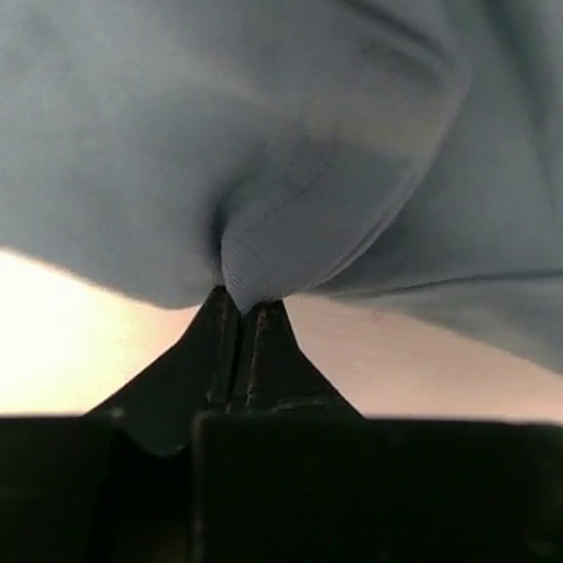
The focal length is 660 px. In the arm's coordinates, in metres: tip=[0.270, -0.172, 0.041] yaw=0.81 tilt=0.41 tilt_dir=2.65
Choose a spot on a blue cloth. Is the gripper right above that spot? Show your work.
Blue cloth: at (476, 79)
Where the gripper would land: (255, 281)
Gap right in the picture: about 0.048 m
Gap up in the picture: about 0.047 m
Picture right, in the arm's axes = (cos(yaw), sin(yaw)) = (cos(0.81), sin(0.81)) = (0.689, 0.724)
Picture up, in the arm's axes = (-sin(yaw), cos(yaw)) = (-0.724, 0.689)
Move = gap right * picture right + gap up * picture up = 0.048 * (0.689, 0.724) + 0.047 * (-0.724, 0.689) = (-0.001, 0.067) m
Target = tip + move = (0.270, -0.172) + (-0.001, 0.067) = (0.269, -0.105) m
Length of the move = sqrt((-0.001)^2 + 0.067^2) = 0.067 m
Lined up (within 0.02 m)? 0.067 >= 0.02, so no
